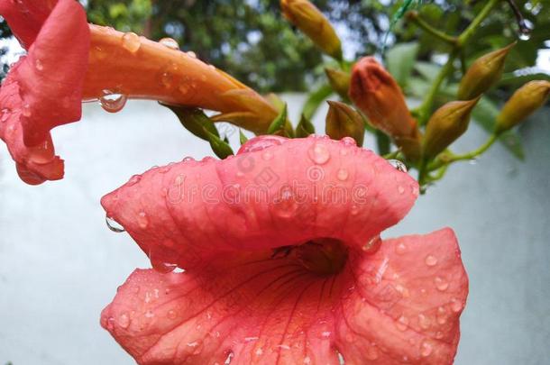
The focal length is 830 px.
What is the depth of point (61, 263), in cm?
28.8
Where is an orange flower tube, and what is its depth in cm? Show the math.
Location: (384, 104)
Edge pixels: (357, 62), (418, 156)
Apparent size = sqrt((418 - 357)^2 + (156 - 62)^2) = 112 px
Real size: about 2.6 cm
Distance = focal length * real size / apparent size = 830 * 2.6 / 112 = 19.3 cm
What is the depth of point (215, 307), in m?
0.16
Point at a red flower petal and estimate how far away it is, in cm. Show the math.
Location: (261, 200)
Edge pixels: (110, 216), (416, 184)
Apparent size = sqrt((416 - 110)^2 + (216 - 184)^2) = 308 px
Real size: about 5.5 cm
Distance = focal length * real size / apparent size = 830 * 5.5 / 308 = 14.8 cm
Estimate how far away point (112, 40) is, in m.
0.17
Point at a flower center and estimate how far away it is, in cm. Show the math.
Location: (322, 256)
Edge pixels: (293, 253), (346, 258)
Apparent size = sqrt((346 - 293)^2 + (258 - 253)^2) = 53 px
Real size: about 1.2 cm
Distance = focal length * real size / apparent size = 830 * 1.2 / 53 = 18.8 cm
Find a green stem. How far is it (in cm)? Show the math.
Location: (463, 157)
Edge pixels: (427, 168), (496, 140)
Apparent size = sqrt((496 - 427)^2 + (168 - 140)^2) = 74 px
Real size: about 2.0 cm
Distance = focal length * real size / apparent size = 830 * 2.0 / 74 = 22.4 cm
